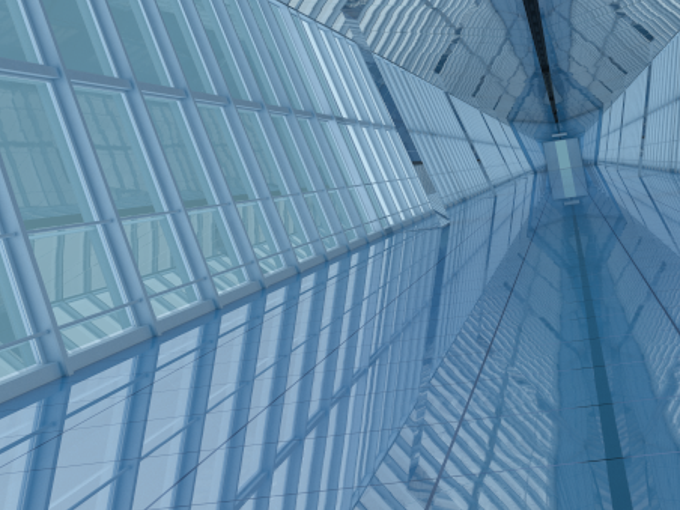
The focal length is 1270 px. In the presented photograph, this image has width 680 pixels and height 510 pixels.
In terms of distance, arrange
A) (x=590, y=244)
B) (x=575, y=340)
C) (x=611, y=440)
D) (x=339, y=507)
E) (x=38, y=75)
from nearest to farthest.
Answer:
(x=339, y=507), (x=611, y=440), (x=575, y=340), (x=38, y=75), (x=590, y=244)

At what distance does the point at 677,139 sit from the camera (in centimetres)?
4353

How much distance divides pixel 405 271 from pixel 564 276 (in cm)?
350

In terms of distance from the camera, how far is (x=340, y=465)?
519 centimetres

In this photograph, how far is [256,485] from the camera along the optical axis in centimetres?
507

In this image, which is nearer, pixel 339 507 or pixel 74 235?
pixel 339 507

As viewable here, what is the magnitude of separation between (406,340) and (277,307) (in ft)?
13.0

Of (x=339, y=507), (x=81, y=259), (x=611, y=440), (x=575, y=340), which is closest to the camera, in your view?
(x=339, y=507)

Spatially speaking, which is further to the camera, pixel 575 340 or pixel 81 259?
pixel 81 259

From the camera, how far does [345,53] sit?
2555cm

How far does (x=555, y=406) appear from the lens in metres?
5.70

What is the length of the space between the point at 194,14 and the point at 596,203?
36.8 feet

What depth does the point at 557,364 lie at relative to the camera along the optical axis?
678cm

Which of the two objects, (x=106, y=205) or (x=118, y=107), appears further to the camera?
(x=118, y=107)

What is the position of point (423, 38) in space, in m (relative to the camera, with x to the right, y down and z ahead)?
(2.03, -4.94, 31.25)

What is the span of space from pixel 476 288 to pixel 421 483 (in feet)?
22.6

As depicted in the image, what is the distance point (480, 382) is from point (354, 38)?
767 inches

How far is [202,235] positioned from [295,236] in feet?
11.1

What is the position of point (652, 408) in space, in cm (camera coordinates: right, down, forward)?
(118, 53, 538)

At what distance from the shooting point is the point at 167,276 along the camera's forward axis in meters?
28.0

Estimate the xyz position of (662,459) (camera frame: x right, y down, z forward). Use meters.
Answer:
(1.01, 0.59, 4.55)

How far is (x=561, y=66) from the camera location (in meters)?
41.7

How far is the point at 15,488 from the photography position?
568 centimetres
